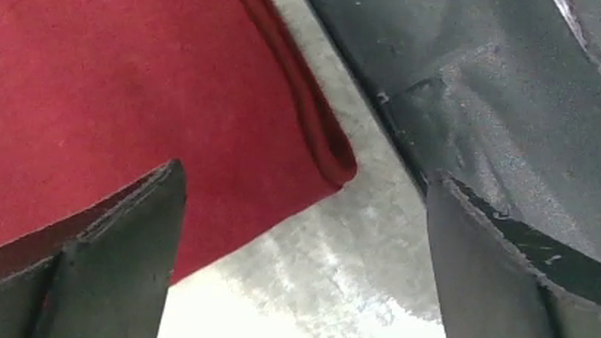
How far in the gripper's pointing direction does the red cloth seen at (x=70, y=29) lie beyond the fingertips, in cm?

Approximately 7.3cm

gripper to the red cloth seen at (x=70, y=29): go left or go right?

Left

